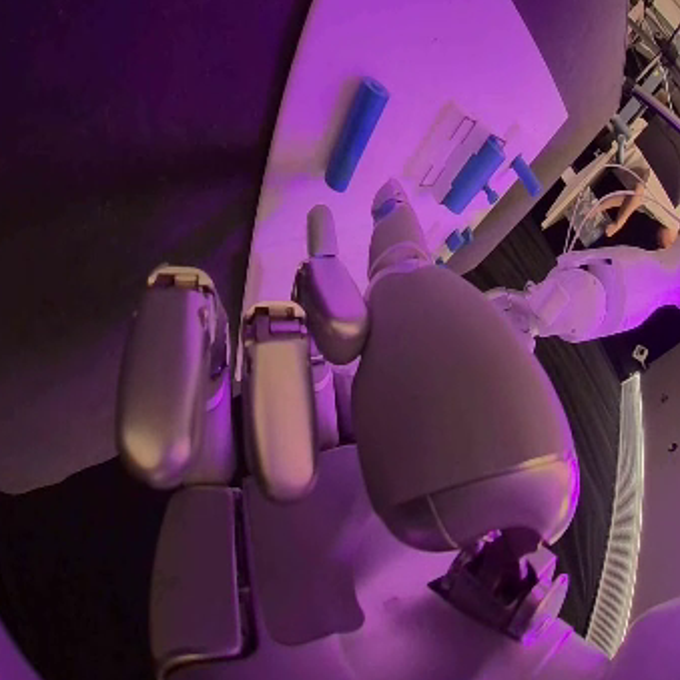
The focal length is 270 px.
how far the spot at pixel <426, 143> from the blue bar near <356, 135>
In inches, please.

3.1 inches

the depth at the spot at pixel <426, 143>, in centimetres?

15.8 centimetres

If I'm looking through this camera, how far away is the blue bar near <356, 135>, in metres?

0.109 metres

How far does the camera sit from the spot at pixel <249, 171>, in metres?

0.118 metres

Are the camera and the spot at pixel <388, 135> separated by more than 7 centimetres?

yes

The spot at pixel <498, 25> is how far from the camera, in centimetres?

9.1 centimetres

